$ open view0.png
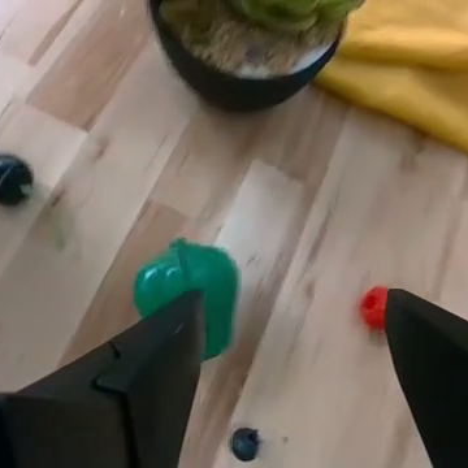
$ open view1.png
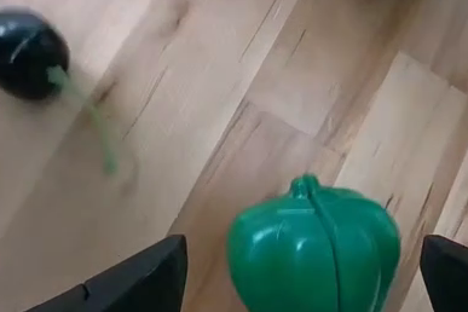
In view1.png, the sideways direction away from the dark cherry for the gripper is right.
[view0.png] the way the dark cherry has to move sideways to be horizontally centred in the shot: right.
